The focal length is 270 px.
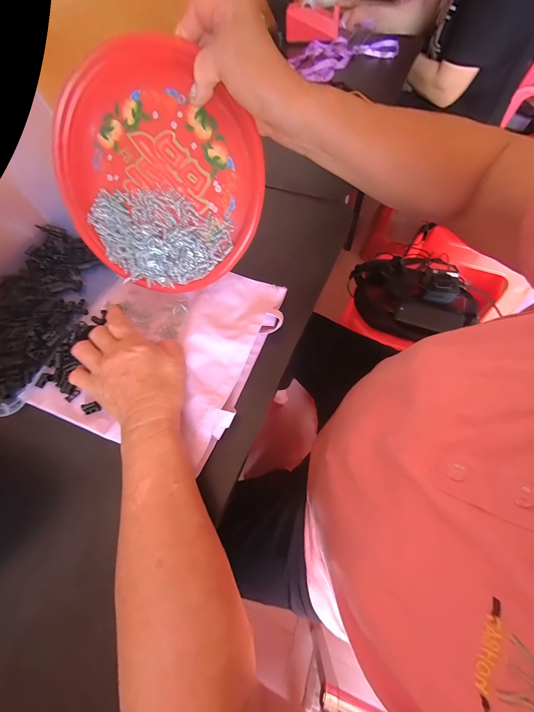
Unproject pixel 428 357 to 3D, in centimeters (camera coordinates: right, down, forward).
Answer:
(15.3, 0.1, 25.7)

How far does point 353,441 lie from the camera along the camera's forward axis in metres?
0.300

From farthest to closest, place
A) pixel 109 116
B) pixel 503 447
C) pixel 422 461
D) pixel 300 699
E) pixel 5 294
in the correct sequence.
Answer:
1. pixel 300 699
2. pixel 5 294
3. pixel 109 116
4. pixel 422 461
5. pixel 503 447

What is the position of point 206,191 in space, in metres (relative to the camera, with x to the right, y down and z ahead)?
(-0.072, -0.195, 0.324)

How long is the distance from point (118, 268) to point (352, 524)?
392mm

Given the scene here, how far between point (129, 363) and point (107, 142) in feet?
0.861

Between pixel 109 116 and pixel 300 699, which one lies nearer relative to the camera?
pixel 109 116

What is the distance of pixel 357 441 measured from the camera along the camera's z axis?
294 millimetres

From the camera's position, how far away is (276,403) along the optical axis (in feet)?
3.372

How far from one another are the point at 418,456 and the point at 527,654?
0.108 m

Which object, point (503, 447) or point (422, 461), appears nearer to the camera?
point (503, 447)

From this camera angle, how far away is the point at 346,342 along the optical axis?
0.593m

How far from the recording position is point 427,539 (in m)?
0.181

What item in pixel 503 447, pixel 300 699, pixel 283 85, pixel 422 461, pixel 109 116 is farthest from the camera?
pixel 300 699

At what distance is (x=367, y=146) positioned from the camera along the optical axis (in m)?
0.274

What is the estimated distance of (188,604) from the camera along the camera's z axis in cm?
18.5

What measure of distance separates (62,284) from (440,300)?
791 millimetres

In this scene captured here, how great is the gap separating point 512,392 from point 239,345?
24.2 cm

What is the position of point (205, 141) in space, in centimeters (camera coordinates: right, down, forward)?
(-6.9, -23.8, 30.3)

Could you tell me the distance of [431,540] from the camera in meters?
0.178

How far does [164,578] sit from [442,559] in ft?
0.593

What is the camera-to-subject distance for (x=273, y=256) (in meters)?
0.562
